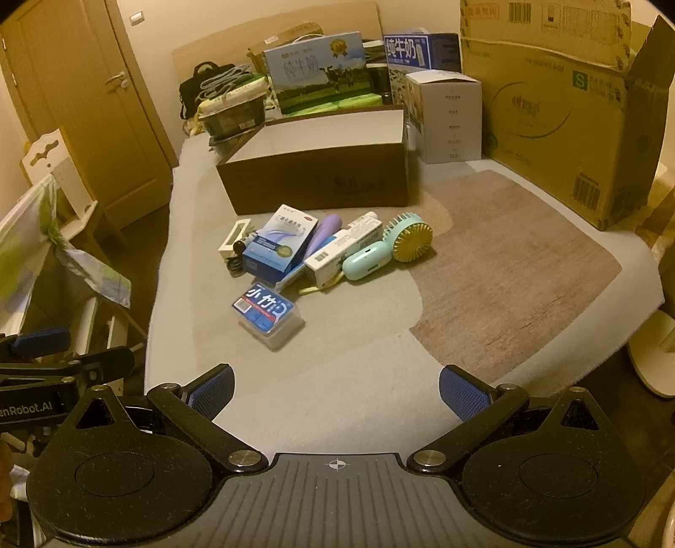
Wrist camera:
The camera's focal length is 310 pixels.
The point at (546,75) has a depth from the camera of 33.9 centimetres.
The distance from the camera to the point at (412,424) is 28.1 centimetres.
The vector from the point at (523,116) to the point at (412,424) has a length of 55.7 centimetres.
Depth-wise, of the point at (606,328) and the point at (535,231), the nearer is the point at (606,328).
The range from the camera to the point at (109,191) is 168.7 centimetres.
